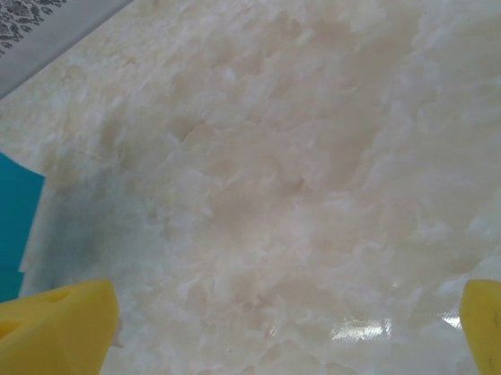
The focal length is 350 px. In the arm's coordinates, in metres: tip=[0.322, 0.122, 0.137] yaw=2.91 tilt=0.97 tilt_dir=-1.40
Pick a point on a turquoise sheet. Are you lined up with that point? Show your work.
Turquoise sheet: at (18, 204)
Going straight down, the gripper lands at: (401, 307)
Error right in the picture ≈ -0.328 m
Error up in the picture ≈ 0.091 m
Picture right, in the arm's axes = (cos(yaw), sin(yaw)) = (cos(2.91), sin(2.91)) = (-0.973, 0.230)
Picture up, in the arm's axes = (-sin(yaw), cos(yaw)) = (-0.230, -0.973)
Move = error right × picture right + error up × picture up = -0.328 × (-0.973, 0.230) + 0.091 × (-0.230, -0.973) = (0.298, -0.164) m
Goal = tip + move = (0.322, 0.122) + (0.298, -0.164) = (0.620, -0.042) m
Distance to move = √(0.298² + (-0.164)²) = 0.340 m
Lined up (within 0.02 m)? 0.340 ≥ 0.02, so no
